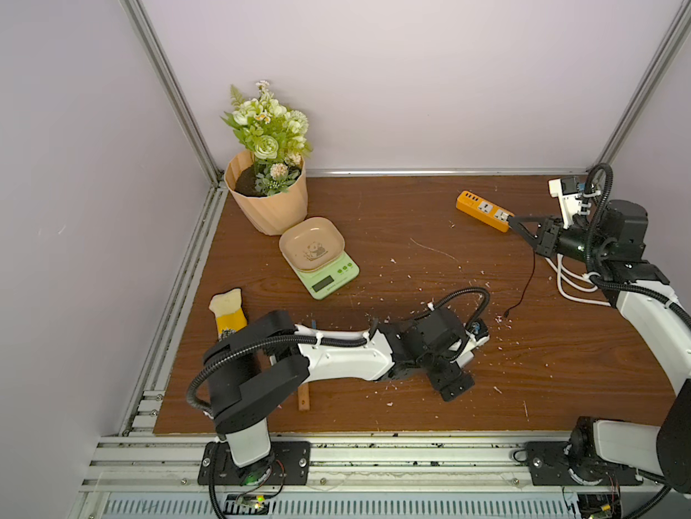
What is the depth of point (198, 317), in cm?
95.2
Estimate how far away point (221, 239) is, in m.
1.10
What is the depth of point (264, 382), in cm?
45.2
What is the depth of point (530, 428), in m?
0.79
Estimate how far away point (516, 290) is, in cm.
97.8
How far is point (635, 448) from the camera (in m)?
0.55
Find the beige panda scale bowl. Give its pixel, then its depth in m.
(312, 243), 1.028 m
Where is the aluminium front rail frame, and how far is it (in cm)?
(340, 463), 76.6 cm
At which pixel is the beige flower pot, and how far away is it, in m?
(286, 212), 0.992 m
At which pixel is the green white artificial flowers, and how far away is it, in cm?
(276, 136), 94.0 cm
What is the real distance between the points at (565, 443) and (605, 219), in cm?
44.1
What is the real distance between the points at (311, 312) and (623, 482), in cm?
69.0
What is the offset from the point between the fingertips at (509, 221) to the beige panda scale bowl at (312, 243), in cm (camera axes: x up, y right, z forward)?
-6.2, -43.0, 23.5
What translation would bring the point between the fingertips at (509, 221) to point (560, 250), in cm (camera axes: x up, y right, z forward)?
-4.9, 6.7, -7.4
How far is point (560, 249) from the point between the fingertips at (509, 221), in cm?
11.1
